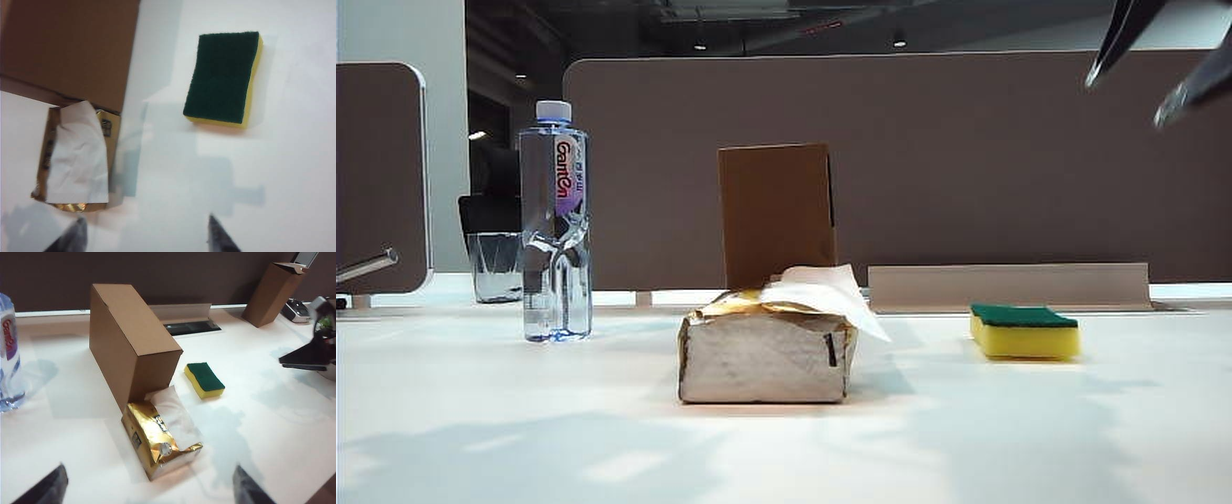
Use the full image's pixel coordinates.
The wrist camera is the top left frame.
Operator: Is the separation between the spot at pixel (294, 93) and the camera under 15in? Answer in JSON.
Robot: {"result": true}
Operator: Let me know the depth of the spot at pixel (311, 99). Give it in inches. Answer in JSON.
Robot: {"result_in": 10}
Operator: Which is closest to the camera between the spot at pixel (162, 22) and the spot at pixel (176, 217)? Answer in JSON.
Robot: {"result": "spot at pixel (176, 217)"}
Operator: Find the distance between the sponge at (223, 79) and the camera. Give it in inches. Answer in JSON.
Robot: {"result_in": 10}
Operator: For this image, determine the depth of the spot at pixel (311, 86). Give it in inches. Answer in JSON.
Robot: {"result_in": 10}
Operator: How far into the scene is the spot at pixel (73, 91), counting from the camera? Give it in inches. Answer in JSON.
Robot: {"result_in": 11}
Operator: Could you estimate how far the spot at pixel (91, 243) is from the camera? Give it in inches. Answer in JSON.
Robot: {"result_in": 13}
